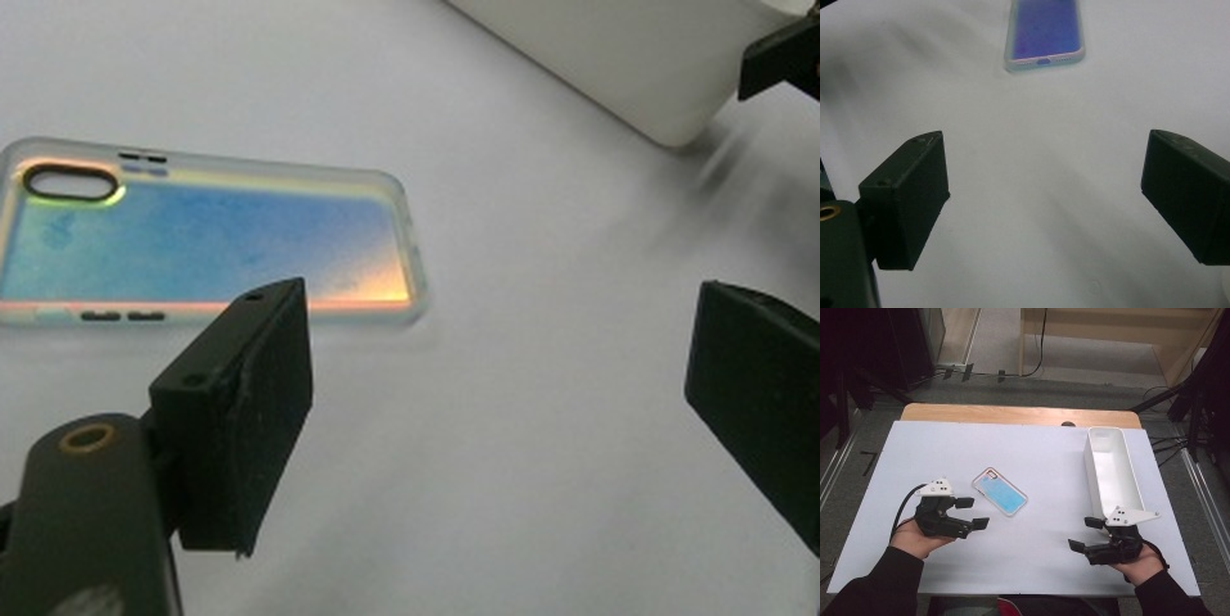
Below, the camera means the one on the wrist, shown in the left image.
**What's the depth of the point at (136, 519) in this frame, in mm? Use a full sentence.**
The photo places the point at (136, 519) at a depth of 56 millimeters.

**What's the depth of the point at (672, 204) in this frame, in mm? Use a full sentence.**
The photo places the point at (672, 204) at a depth of 306 millimeters.

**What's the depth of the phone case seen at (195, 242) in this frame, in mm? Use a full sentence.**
The photo places the phone case seen at (195, 242) at a depth of 213 millimeters.

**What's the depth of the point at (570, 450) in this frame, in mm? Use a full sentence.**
The photo places the point at (570, 450) at a depth of 202 millimeters.

